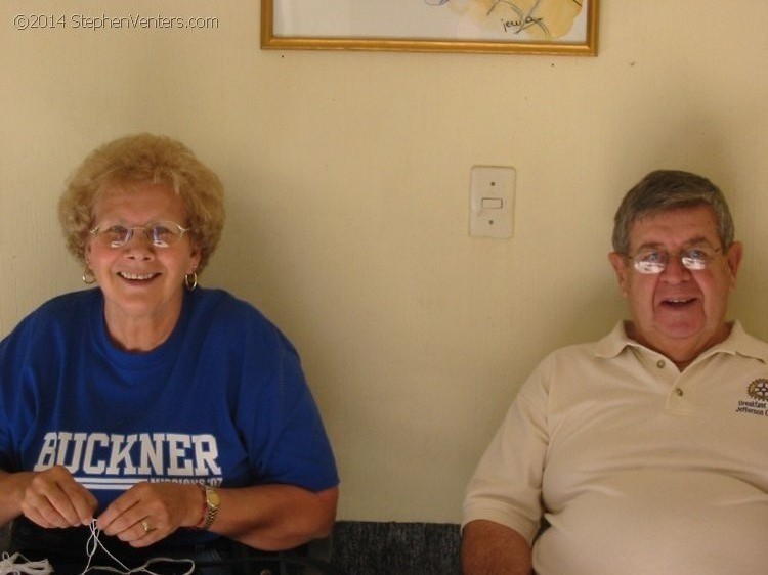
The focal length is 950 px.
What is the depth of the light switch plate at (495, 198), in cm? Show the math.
Opposite edges: (493, 166), (490, 238)
Real size ≈ 14.3 cm
Apparent size = sqrt((493 - 490)^2 + (238 - 166)^2) = 72 px
Depth = focal length * real size / apparent size = 950 * 14.3 / 72 = 188.7 cm
